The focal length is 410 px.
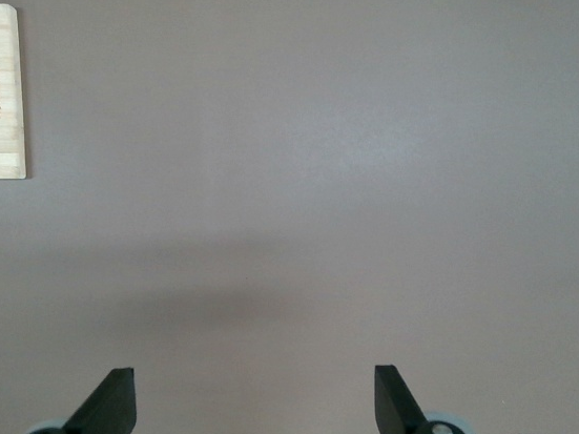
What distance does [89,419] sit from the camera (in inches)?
4.45

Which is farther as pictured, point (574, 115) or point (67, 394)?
point (67, 394)

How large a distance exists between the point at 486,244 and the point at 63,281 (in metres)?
0.62

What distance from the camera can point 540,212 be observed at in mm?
584

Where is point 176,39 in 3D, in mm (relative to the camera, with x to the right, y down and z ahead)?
(-160, -250, 571)

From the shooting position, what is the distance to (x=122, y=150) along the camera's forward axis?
1.915 feet

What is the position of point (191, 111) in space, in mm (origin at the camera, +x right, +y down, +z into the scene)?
(-139, -150, 579)

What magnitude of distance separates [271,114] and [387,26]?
0.20 meters

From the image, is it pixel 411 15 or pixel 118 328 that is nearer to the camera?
pixel 411 15

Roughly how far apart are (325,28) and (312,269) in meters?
0.34

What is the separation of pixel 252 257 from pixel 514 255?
379 millimetres

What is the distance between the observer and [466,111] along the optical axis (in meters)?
0.57

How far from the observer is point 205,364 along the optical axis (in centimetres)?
60.6

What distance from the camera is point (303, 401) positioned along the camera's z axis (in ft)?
2.00

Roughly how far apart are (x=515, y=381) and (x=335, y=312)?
28.9 cm

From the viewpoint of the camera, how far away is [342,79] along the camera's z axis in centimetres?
57.3

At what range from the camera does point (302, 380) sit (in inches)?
23.87

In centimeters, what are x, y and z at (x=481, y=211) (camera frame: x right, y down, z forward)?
(27.5, -0.7, 58.5)

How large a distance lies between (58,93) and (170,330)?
1.255ft

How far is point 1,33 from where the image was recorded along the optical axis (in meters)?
0.56
